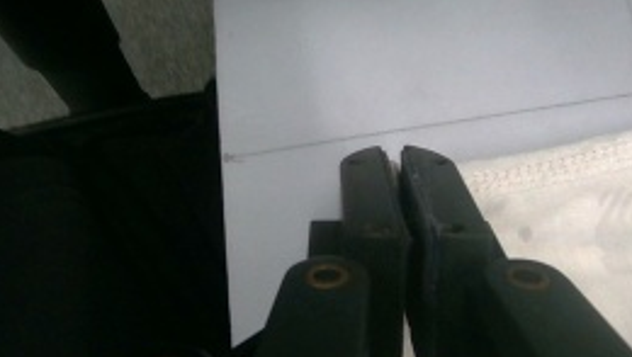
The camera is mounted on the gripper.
### Depth reading at the point at 565,132?
(a) 0.203 metres
(b) 0.071 metres
(c) 0.120 metres
(d) 0.042 metres
(c)

### What depth does the camera see the point at 387,173 at?
(a) 0.096 metres
(b) 0.365 metres
(c) 0.187 metres
(a)

### how much deeper in the frame is the point at 382,13 than the point at 572,333
(a) 0.041 metres
(b) 0.078 metres
(b)

### Is the point at 312,129 less than 0.3 metres away from where the picture was taken?
(a) Yes
(b) No
(a)

### What's the camera depth reading for the point at 543,23?
(a) 0.212 metres
(b) 0.130 metres
(b)

### How far do you reckon the point at 572,333 is from the point at 387,173?
(a) 0.026 metres
(b) 0.075 metres
(c) 0.044 metres
(d) 0.016 metres
(c)

